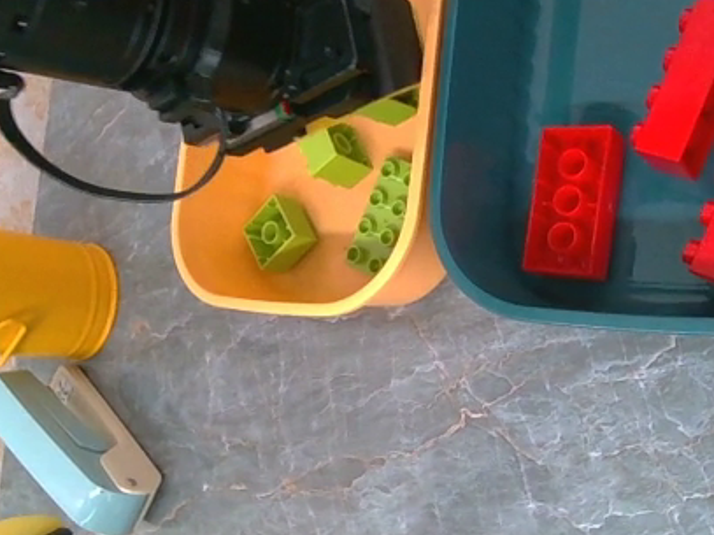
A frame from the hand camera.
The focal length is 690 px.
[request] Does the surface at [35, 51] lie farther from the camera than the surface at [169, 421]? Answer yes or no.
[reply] No.
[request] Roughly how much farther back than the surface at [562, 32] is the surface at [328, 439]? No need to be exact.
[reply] About 6 centimeters.
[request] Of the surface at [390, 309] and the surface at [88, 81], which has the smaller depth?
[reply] The surface at [88, 81].
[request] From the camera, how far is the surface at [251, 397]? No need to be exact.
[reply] About 42 centimeters.
